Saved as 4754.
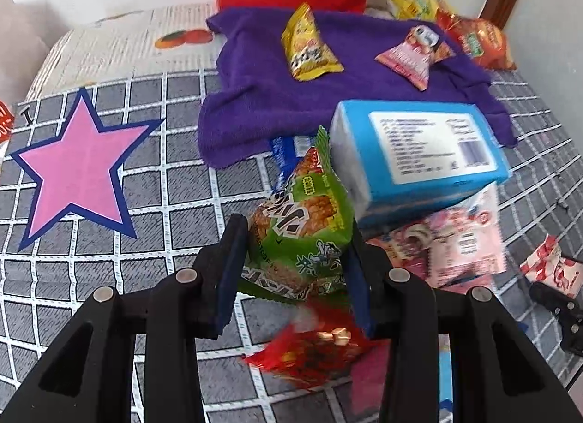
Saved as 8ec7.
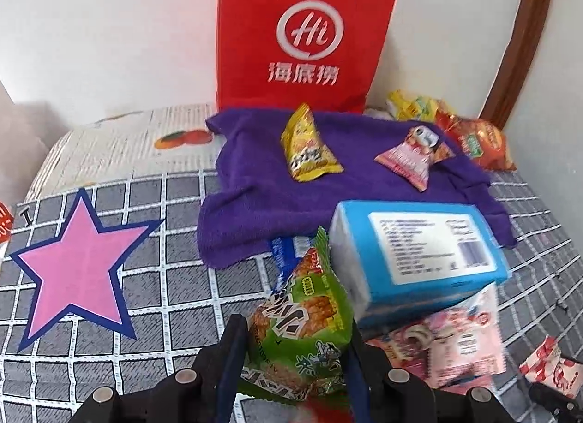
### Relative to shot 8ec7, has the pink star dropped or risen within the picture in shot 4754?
risen

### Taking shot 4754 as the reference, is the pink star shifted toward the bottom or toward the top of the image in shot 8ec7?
toward the bottom

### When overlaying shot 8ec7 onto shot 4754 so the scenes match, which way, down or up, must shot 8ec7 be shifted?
up

